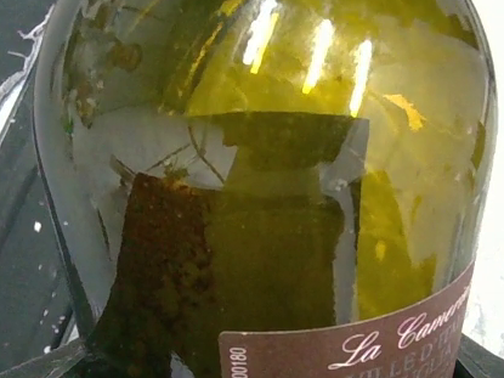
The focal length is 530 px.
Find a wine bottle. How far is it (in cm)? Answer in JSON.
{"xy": [266, 102], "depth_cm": 6.1}
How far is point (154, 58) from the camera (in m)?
0.062
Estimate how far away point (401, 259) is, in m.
0.071
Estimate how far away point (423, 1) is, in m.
0.068
